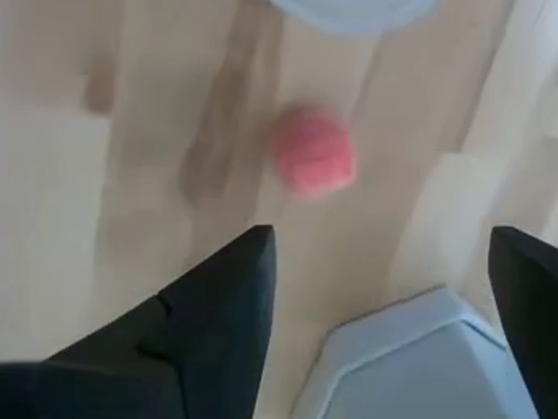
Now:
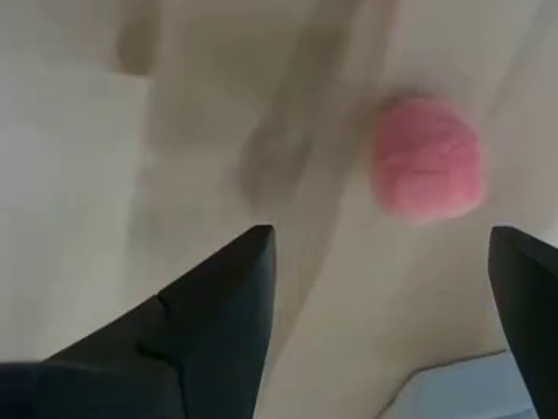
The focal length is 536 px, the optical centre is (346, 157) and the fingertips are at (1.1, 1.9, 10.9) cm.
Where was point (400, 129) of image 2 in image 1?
[294, 134]
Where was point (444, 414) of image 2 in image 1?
[361, 354]
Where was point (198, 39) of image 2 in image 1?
[143, 84]
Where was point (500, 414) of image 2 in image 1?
[403, 346]
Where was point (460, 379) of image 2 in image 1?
[370, 327]
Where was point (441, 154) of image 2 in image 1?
[324, 146]
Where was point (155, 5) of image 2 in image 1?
[109, 59]
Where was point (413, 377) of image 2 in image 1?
[333, 333]
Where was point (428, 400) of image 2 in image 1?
[345, 348]
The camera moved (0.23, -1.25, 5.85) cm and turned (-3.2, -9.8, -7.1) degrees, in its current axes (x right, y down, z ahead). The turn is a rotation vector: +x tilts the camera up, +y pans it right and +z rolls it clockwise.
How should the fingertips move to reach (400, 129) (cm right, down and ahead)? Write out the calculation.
Same point in image 1: (294, 134)
Lens distortion: small
Corrected for the turn = (294, 134) rotated by (3.2, 9.8, 7.1) degrees = (391, 103)
Parallax in y = 103 - 129 = -26 px
Pixels from centre = 103 - 157 = -54 px
Depth = (focal length · move down - pixels from centre · move ahead) / parallax = (536 · (-1.25) - (-54) · 5.85) / (-26) = (-670 - (-315.9)) / (-26) = -354.1 / (-26) = 13.6 cm
Right of the camera = (x - centre x) · depth / focal length = (400 - 346) · 13.6 / 536 = 1.4 cm
Down from the camera = (y - centre y) · depth / focal length = (129 - 157) · 13.6 / 536 = -0.7 cm
From the fingertips = (right, down, depth) - fingertips = (1.4, -0.7, 13.6) - (1.1, 1.9, 10.9) = (0.3, -2.6, 2.7) cm
Would the fingertips close on that exact spot? no
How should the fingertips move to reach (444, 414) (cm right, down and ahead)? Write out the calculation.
Same point in image 1: (361, 354)
Lens distortion: small
Corrected for the turn = (361, 354) rotated by (3.2, 9.8, 7.1) degrees = (430, 329)
Parallax in y = 329 - 414 = -85 px
Pixels from centre = 329 - 157 = 172 px
Depth = (focal length · move down - pixels from centre · move ahead) / parallax = (536 · (-1.25) - 172 · 5.85) / (-85) = (-670 - 1006.2) / (-85) = -1676.2 / (-85) = 19.7 cm
Right of the camera = (x - centre x) · depth / focal length = (444 - 346) · 19.7 / 536 = 3.6 cm
Down from the camera = (y - centre y) · depth / focal length = (414 - 157) · 19.7 / 536 = 9.4 cm
From the fingertips = (right, down, depth) - fingertips = (3.6, 9.4, 19.7) - (1.1, 1.9, 10.9) = (2.5, 7.5, 8.8) cm
Would the fingertips close on that exact spot? no
